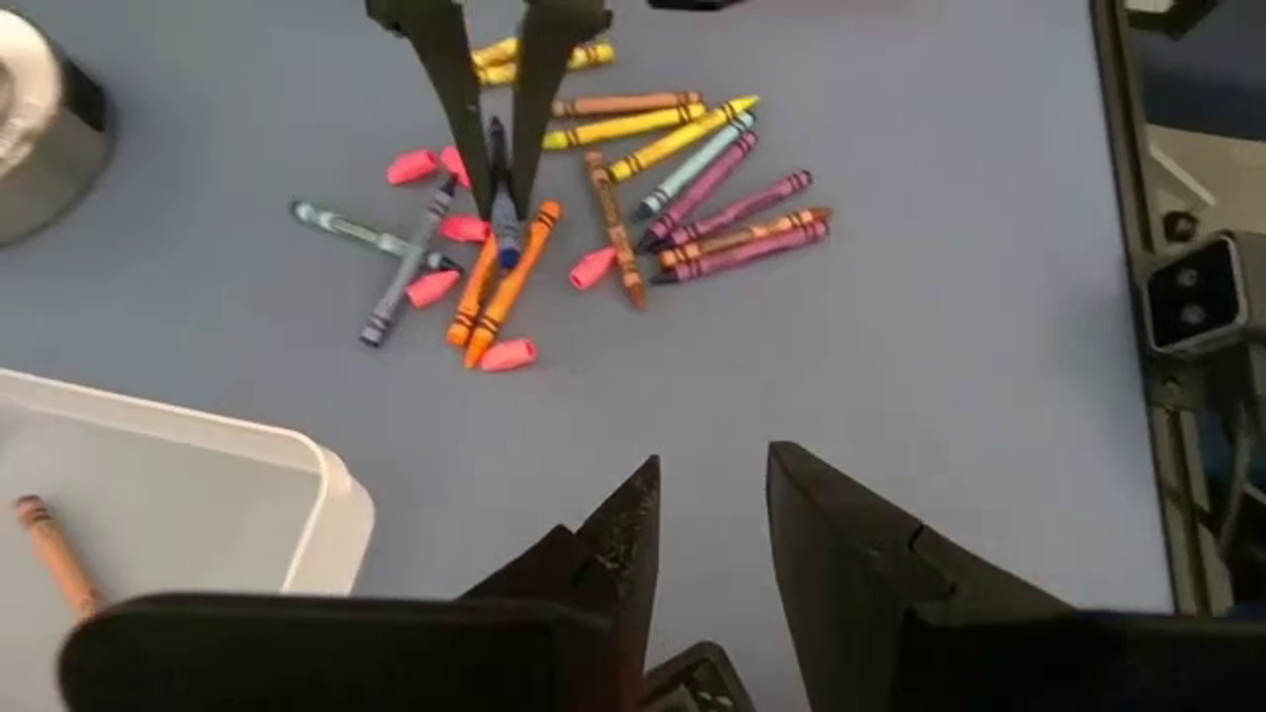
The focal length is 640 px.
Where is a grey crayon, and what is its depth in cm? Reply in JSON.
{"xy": [380, 323], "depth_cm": 29.2}
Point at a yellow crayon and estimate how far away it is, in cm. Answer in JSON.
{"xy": [596, 131], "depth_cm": 33.2}
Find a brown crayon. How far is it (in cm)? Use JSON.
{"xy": [618, 234], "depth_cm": 31.0}
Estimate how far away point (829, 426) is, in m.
0.289
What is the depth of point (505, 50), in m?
0.350
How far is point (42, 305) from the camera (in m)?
0.301
